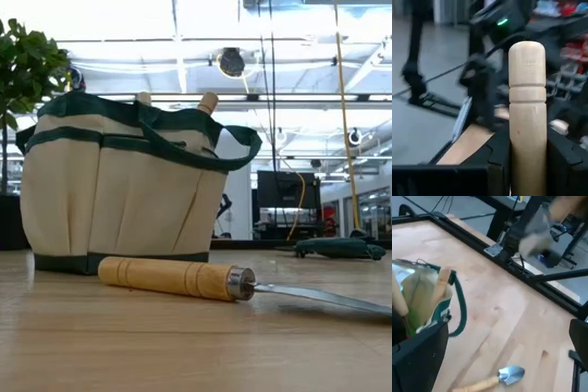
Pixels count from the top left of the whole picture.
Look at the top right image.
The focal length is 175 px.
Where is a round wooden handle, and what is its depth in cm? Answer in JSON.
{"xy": [526, 125], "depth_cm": 7.4}
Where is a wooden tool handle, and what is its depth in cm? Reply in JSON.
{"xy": [526, 81], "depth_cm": 7.5}
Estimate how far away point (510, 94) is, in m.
0.079
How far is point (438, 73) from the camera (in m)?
3.039
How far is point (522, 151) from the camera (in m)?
0.074
